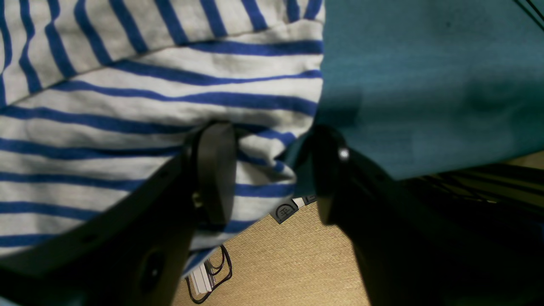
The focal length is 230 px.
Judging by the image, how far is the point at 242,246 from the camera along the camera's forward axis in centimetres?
86.8

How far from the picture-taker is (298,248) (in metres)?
0.869

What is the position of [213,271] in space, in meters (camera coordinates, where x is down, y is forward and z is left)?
(0.445, 0.875, 0.222)

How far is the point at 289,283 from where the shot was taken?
2.896 feet

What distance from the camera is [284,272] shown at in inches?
34.59

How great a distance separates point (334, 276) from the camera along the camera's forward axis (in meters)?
0.879

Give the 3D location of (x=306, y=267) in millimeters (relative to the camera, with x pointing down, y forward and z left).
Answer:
(428, 876, -126)

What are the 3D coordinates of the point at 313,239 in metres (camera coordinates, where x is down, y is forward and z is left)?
(0.319, 0.865, -0.150)

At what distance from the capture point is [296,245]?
0.868 meters

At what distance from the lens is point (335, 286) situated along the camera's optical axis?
2.893 feet

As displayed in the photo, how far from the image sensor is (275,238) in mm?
865

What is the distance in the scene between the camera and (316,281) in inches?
34.67
